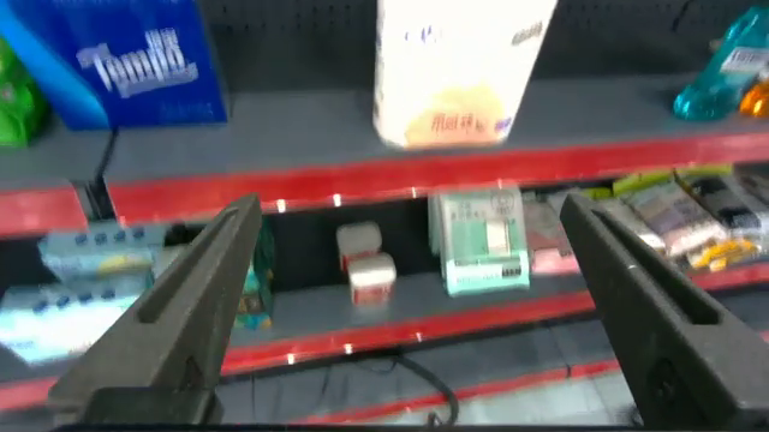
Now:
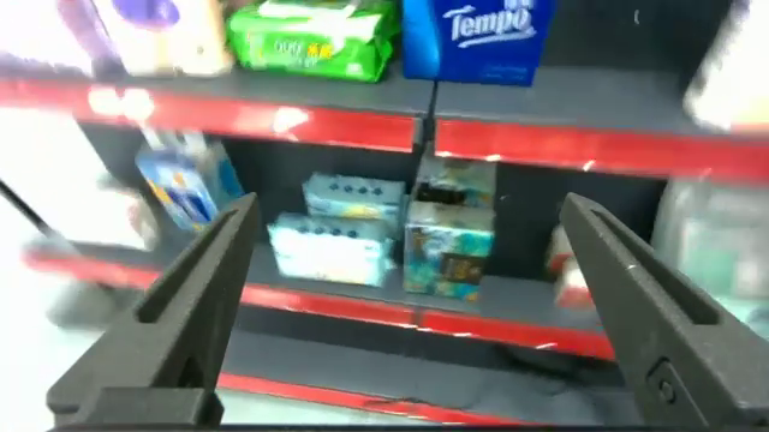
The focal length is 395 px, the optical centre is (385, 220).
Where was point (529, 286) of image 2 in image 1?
[325, 293]
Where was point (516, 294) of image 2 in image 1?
[312, 306]
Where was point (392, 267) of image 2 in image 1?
hidden
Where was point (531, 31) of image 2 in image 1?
[194, 72]
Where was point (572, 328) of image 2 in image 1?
[366, 326]
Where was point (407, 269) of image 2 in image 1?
hidden
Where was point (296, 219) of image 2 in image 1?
[28, 293]
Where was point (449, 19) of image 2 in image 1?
[88, 62]
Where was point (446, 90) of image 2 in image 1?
[126, 140]
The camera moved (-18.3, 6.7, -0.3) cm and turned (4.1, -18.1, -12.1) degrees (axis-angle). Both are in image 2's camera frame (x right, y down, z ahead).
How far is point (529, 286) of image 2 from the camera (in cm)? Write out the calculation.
Match in image 1: (325, 293)
Lens distortion: small
With the camera's turn undone = (325, 293) rotated by (-4.1, 18.1, 12.1) degrees = (433, 321)
Shift in x = 433 − 529 = -96 px
Pixels from centre = 433 − 385 = 48 px
Depth = (focal length × move right − pixels from centre × move ahead) ÷ shift = (395 × (-18.3) − 48 × (-0.3)) ÷ (-96) = (-7228.5 − (-14.4)) ÷ (-96) = -7214.1 ÷ (-96) = 75.1 cm
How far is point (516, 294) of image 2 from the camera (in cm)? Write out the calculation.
Match in image 1: (312, 306)
Lens distortion: small
With the camera's turn undone = (312, 306) rotated by (-4.1, 18.1, 12.1) degrees = (417, 330)
Shift in x = 417 − 516 = -99 px
Pixels from centre = 417 − 385 = 32 px
Depth = (focal length × move right − pixels from centre × move ahead) ÷ shift = (395 × (-18.3) − 32 × (-0.3)) ÷ (-99) = (-7228.5 − (-9.6)) ÷ (-99) = -7218.9 ÷ (-99) = 72.9 cm
